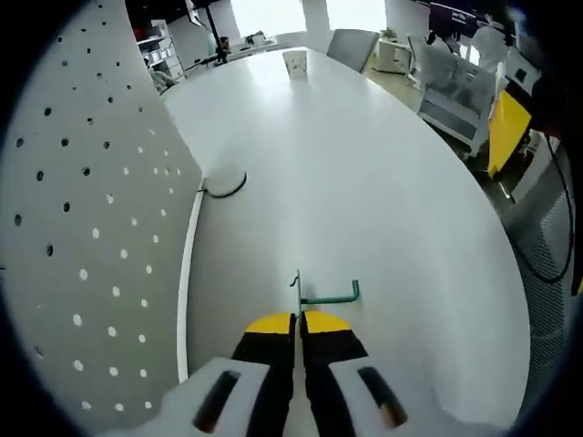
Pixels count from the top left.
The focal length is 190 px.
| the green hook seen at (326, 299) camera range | 13.1 cm |
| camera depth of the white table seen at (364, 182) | 18.7 cm |
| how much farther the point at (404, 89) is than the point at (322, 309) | 208.3 cm |
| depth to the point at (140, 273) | 9.9 cm |
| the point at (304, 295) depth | 13.6 cm |
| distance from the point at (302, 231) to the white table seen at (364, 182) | 8.4 cm |
